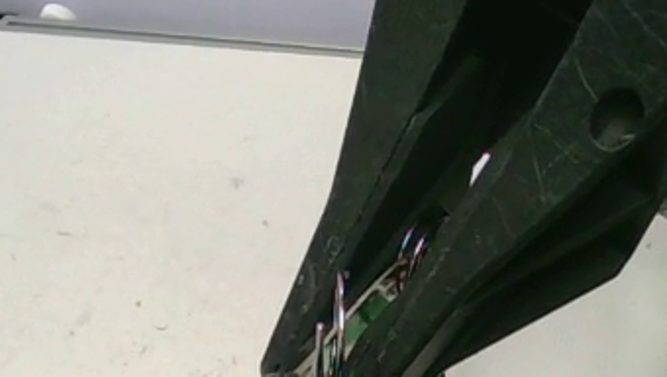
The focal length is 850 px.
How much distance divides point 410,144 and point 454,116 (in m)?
0.012

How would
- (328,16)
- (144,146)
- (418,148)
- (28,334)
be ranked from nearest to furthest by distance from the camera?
(418,148) → (28,334) → (144,146) → (328,16)

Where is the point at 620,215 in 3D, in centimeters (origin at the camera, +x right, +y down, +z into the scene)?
(5.8, 0.5, 16.8)

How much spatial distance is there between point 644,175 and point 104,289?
471 mm

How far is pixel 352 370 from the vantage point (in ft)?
0.502

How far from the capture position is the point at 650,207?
0.170 metres

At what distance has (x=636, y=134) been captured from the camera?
0.434 feet

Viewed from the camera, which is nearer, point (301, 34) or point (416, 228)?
point (416, 228)

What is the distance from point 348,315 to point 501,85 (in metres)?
0.052

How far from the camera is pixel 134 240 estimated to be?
0.614 meters

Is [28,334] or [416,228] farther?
[28,334]

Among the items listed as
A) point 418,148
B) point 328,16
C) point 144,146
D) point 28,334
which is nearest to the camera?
point 418,148

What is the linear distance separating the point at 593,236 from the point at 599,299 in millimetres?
378

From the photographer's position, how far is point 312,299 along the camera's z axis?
0.156 m

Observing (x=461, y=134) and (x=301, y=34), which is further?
(x=301, y=34)

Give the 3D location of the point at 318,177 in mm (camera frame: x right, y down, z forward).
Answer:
(-10, -7, 647)

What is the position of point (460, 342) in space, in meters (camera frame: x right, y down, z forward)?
(0.026, 0.031, 0.169)

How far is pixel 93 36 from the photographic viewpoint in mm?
860

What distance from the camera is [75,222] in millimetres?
637

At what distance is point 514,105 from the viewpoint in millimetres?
171

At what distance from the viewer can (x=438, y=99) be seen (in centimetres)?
15.0

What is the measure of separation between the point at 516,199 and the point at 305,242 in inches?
18.01

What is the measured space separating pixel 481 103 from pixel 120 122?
23.93 inches
